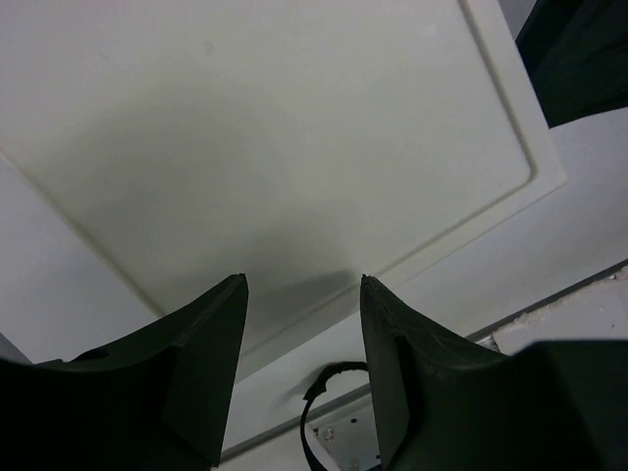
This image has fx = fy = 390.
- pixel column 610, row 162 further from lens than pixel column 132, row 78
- yes
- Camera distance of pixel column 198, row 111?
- 13 cm
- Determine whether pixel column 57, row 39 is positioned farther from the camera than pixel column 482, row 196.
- no
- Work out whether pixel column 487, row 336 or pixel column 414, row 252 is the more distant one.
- pixel column 487, row 336
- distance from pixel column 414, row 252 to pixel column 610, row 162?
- 27 cm
